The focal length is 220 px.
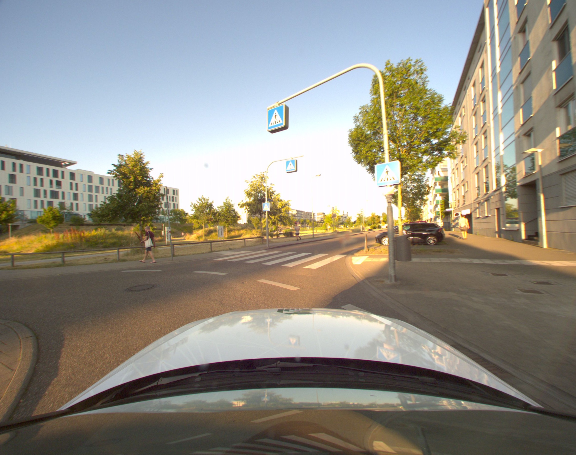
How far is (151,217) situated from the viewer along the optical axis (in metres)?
14.3

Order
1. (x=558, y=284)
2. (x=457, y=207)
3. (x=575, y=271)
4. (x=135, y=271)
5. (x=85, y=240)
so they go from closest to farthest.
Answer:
(x=558, y=284), (x=575, y=271), (x=135, y=271), (x=85, y=240), (x=457, y=207)

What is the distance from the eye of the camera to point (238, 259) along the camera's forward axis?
10.4 metres

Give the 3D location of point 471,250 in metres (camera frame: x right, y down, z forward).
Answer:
(8.39, 1.12, 10.07)

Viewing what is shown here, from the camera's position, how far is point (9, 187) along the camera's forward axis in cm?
6205

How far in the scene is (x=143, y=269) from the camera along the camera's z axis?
8614 millimetres

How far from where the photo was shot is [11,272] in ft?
30.5

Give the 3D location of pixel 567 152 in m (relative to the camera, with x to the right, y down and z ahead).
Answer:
(10.82, -2.86, 8.47)

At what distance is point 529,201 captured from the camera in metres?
12.2

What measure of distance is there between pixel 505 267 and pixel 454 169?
108 ft

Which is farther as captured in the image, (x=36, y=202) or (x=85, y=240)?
(x=36, y=202)

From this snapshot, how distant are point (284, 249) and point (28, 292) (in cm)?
1093

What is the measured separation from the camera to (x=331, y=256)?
427 inches

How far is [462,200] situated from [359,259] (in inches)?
1040

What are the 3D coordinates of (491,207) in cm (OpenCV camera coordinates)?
(1603, -152, 1736)

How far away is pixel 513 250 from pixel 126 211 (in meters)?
20.3

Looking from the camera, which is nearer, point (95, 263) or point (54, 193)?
point (95, 263)

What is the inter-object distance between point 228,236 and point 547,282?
41.4m

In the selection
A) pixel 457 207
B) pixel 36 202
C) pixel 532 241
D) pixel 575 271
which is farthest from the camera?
pixel 36 202

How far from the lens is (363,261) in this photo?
8973mm

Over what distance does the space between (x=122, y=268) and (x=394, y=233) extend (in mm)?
15463

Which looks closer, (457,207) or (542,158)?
(542,158)

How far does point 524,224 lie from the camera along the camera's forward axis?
12.3 meters
